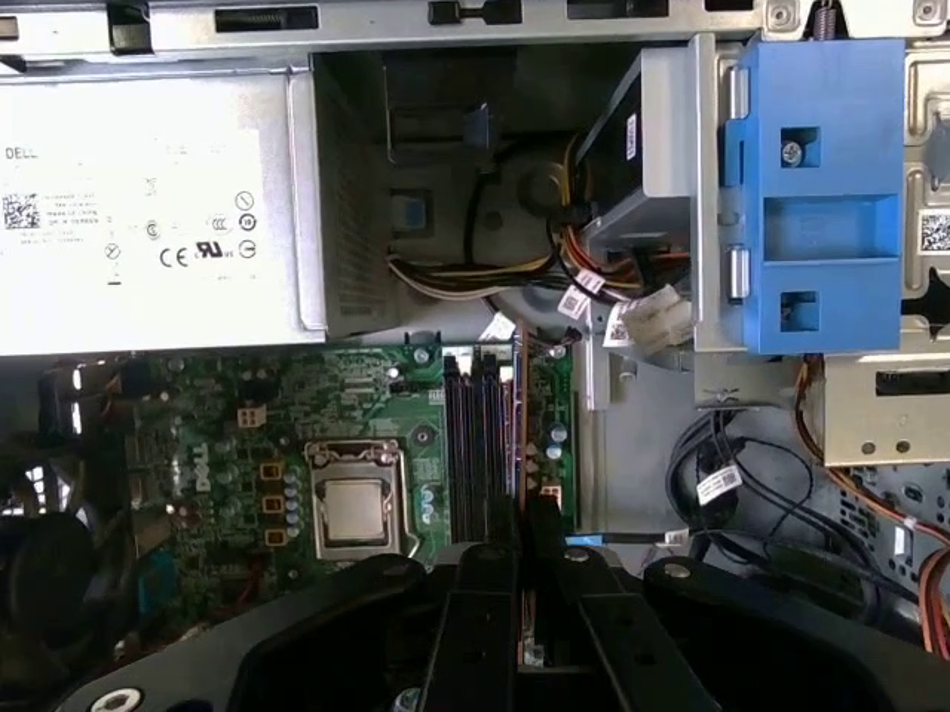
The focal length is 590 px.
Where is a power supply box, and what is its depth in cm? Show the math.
Pixel: (196, 203)
Opposite edges: (188, 63), (198, 346)
Size in pixels = √((198 - 188)² + (346 - 63)²) = 283 px
Physical size ≈ 7.9 cm
Depth = focal length × physical size / size in pixels = 590 × 7.9 / 283 = 16.5 cm
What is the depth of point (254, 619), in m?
0.092
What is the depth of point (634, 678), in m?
0.074
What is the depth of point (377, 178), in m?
0.284
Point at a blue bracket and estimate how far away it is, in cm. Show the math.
Pixel: (817, 149)
Opposite edges: (814, 42), (814, 352)
Size in pixels = 352 - 42 = 310 px
Physical size ≈ 8.1 cm
Depth = focal length × physical size / size in pixels = 590 × 8.1 / 310 = 15.4 cm
